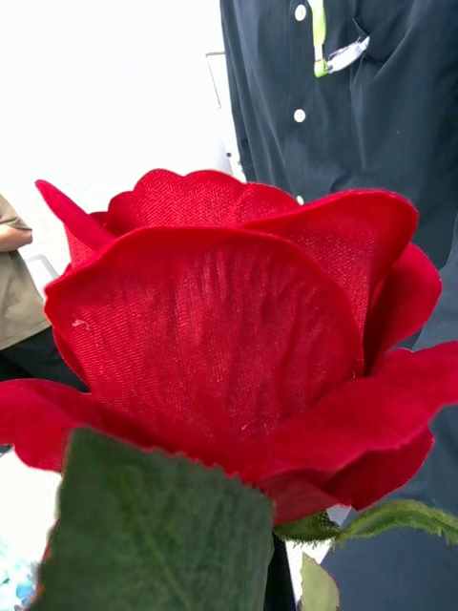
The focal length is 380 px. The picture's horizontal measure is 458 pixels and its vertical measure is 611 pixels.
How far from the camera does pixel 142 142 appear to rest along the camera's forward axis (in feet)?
8.148

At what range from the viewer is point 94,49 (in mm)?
2149

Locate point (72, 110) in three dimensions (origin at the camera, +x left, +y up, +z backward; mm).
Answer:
(874, 1130, -2136)

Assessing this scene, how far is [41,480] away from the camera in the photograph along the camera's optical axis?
0.728 m

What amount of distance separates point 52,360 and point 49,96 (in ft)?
5.095

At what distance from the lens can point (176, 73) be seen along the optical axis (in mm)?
2518

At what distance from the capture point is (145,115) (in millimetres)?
2450

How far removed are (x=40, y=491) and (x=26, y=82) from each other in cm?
208.7

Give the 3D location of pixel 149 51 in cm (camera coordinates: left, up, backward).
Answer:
(47.6, 162.9, -236.2)

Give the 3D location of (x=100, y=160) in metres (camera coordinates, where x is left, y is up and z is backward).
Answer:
(0.767, 0.907, -2.318)

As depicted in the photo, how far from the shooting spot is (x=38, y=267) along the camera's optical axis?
7.046 feet

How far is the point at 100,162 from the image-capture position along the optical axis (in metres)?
2.320

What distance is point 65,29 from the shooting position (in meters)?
2.023

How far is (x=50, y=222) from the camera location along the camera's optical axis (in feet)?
7.131
